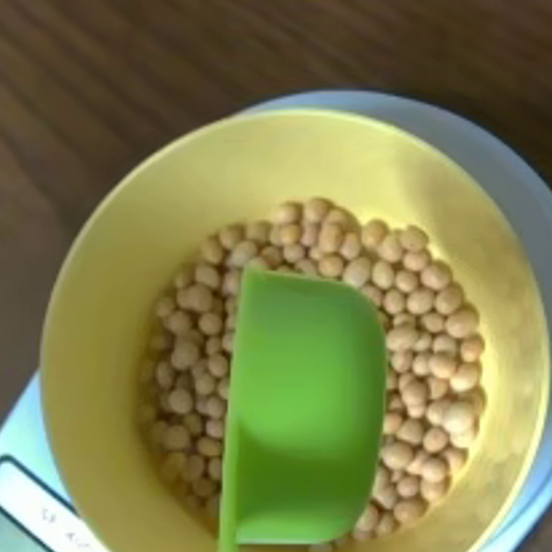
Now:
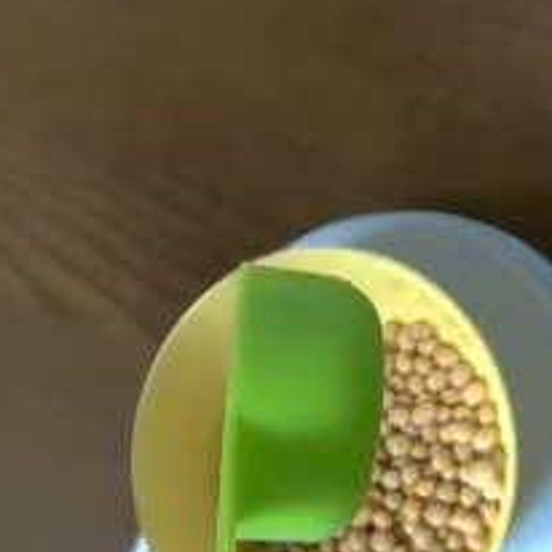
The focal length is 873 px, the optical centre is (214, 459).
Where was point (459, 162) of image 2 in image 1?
[452, 50]
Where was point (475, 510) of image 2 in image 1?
[440, 456]
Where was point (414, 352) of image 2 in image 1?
[397, 265]
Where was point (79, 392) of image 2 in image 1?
out of view
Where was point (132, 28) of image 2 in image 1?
out of view
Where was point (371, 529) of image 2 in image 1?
hidden
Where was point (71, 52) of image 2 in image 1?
out of view
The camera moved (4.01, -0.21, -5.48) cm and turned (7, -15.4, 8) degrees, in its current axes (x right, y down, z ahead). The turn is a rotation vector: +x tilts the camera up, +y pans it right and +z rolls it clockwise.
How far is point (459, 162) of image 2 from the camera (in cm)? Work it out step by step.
Same point in image 1: (452, 50)
Lens distortion: small
Without the rotation = (452, 50) rotated by (-7, 15.4, -8) degrees = (651, 91)
Shift in x = 651 - 459 = 192 px
Pixels from centre = 651 - 214 = 437 px
Depth = (focal length * move right - pixels from centre * move ahead) / shift = (873 * 4.01 - 437 * (-5.48)) / 192 = (3500.73 - (-2394.76)) / 192 = 5895.49 / 192 = 30.7 cm
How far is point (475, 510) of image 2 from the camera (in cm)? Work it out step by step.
Same point in image 1: (440, 456)
Lens distortion: small
Without the rotation = (440, 456) rotated by (-7, 15.4, -8) degrees = (723, 516)
Shift in x = 723 - 475 = 248 px
Pixels from centre = 723 - 214 = 509 px
Depth = (focal length * move right - pixels from centre * move ahead) / shift = (873 * 4.01 - 509 * (-5.48)) / 248 = (3500.73 - (-2789.32)) / 248 = 6290.05 / 248 = 25.4 cm
